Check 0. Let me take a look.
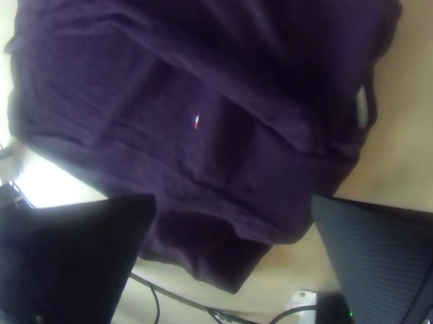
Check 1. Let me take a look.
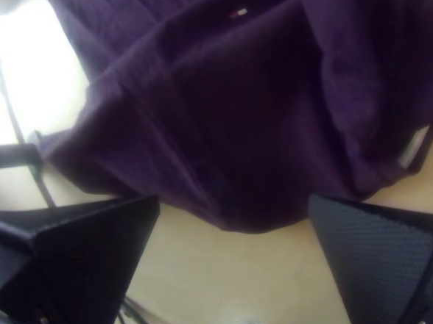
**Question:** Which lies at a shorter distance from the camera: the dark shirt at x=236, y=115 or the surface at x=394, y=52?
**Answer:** The surface at x=394, y=52.

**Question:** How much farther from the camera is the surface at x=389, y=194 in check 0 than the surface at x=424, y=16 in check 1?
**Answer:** 0.117 m.

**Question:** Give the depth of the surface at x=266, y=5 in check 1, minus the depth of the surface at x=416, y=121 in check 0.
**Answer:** -0.032 m.

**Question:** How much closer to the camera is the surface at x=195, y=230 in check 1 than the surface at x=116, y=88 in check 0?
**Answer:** 0.070 m.

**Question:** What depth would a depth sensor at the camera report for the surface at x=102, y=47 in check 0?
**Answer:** About 0.256 m.

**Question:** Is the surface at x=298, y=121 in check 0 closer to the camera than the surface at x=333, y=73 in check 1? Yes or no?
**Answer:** No.

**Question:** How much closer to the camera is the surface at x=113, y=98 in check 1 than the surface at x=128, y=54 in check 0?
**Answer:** 0.089 m.

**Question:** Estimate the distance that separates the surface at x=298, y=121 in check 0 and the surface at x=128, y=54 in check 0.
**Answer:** About 0.193 m.

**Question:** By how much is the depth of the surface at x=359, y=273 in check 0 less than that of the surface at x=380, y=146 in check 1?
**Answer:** 0.057 m.

